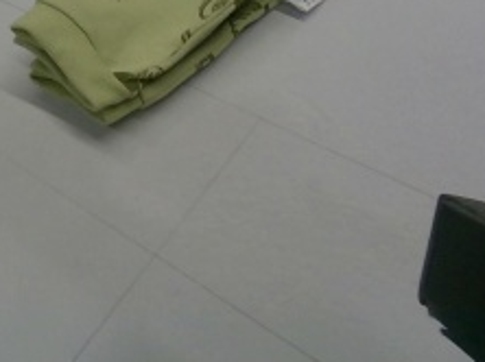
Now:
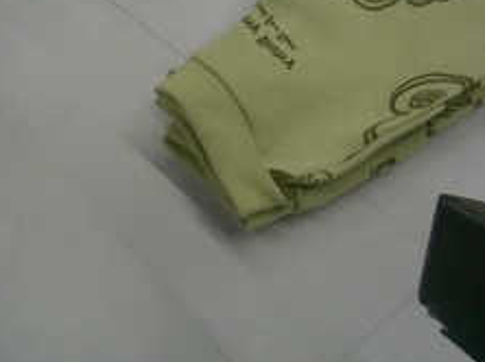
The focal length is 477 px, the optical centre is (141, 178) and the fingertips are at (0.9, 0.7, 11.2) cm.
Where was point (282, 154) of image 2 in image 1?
[123, 61]
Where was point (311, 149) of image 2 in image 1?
[145, 54]
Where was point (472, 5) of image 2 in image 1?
out of view
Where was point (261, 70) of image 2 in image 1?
[96, 4]
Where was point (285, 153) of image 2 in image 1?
[125, 60]
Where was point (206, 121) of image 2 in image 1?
[56, 44]
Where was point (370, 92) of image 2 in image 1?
[184, 8]
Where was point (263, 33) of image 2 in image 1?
out of view
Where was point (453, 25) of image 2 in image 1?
out of view
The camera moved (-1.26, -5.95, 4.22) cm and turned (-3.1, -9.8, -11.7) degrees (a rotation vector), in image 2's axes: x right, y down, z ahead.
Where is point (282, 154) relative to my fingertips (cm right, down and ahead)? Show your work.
Same point in image 1: (123, 61)
Lens distortion: small
Corrected for the turn = (123, 61) rotated by (3.1, 9.8, 11.7) degrees = (232, 39)
Disparity in y = 39 - 154 = -115 px
Pixels from centre = 39 - 178 = -139 px
Depth = (focal length * move down - pixels from centre * move ahead) / disparity = (477 * (-5.95) - (-139) * 4.22) / (-115) = (-2838.15 - (-586.58)) / (-115) = -2251.57 / (-115) = 19.6 cm
Right of the camera = (x - centre x) * depth / focal length = (282 - 141) * 19.6 / 477 = 5.8 cm
Down from the camera = (y - centre y) * depth / focal length = (154 - 178) * 19.6 / 477 = -1.0 cm
Offset = (right, down, depth) - fingertips = (5.8, -1.0, 19.6) - (0.9, 0.7, 11.2) = (4.9, -1.7, 8.4) cm
Between the fingers? no
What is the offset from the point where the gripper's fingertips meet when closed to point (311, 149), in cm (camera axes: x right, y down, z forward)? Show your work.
Same point in image 1: (145, 54)
Lens distortion: small
Corrected for the turn = (145, 54) rotated by (3.1, 9.8, 11.7) degrees = (257, 35)
Disparity in y = 35 - 149 = -114 px
Pixels from centre = 35 - 178 = -143 px
Depth = (focal length * move down - pixels from centre * move ahead) / disparity = (477 * (-5.95) - (-143) * 4.22) / (-114) = (-2838.15 - (-603.46)) / (-114) = -2234.69 / (-114) = 19.6 cm
Right of the camera = (x - centre x) * depth / focal length = (311 - 141) * 19.6 / 477 = 7.0 cm
Down from the camera = (y - centre y) * depth / focal length = (149 - 178) * 19.6 / 477 = -1.2 cm
Offset = (right, down, depth) - fingertips = (7.0, -1.2, 19.6) - (0.9, 0.7, 11.2) = (6.1, -1.9, 8.4) cm
Between the fingers? no
